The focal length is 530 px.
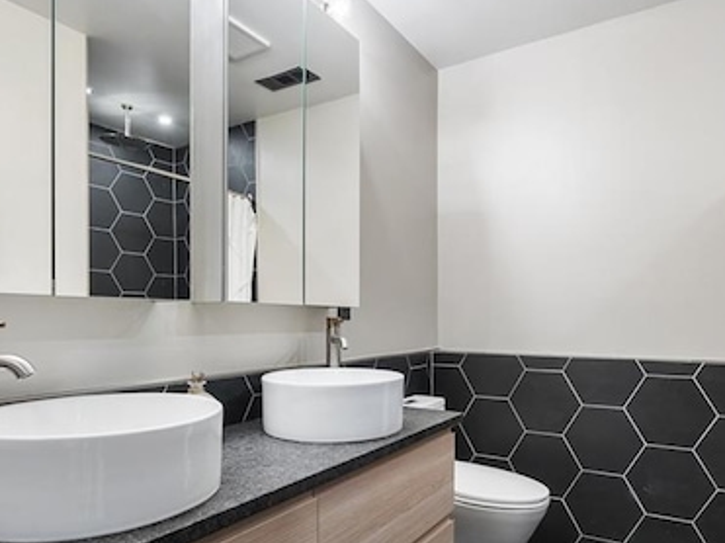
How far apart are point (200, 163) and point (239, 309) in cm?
44

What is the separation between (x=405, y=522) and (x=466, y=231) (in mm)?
1629

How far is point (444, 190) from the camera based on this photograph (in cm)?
274

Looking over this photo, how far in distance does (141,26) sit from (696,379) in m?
2.22

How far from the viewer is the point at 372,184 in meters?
2.27

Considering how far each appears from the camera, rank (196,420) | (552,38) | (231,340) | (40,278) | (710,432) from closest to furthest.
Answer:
(196,420)
(40,278)
(231,340)
(710,432)
(552,38)

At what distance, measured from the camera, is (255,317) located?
169cm

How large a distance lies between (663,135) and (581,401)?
1.16m

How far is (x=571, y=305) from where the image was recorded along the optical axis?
2.33m

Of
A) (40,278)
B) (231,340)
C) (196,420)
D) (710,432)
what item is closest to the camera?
(196,420)

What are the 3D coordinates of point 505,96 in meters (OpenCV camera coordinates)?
(0.69, -0.82, 2.61)

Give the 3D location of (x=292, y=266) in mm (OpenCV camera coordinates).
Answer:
(-231, -9, 1816)

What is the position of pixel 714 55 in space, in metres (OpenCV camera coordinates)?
(1.39, -0.84, 2.12)

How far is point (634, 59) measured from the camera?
7.52 ft

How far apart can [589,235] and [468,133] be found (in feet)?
2.62

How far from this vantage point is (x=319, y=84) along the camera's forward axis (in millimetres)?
1961

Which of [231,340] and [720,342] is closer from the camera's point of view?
[231,340]

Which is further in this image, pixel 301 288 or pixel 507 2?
pixel 507 2

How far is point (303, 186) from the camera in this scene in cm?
191

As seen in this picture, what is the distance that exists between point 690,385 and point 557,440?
0.59 m

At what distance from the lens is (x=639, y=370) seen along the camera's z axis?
7.02ft

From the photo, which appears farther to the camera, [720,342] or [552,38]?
[552,38]

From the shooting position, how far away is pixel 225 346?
1582 millimetres
